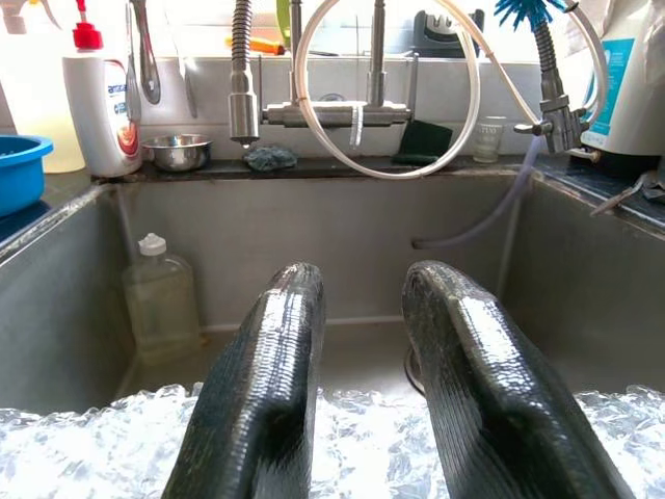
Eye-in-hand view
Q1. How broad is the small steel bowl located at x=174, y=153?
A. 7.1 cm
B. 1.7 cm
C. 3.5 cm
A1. A

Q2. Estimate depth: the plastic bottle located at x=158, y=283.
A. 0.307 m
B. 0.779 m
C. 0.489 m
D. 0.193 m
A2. C

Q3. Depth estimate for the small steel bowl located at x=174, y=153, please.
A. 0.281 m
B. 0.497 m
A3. B

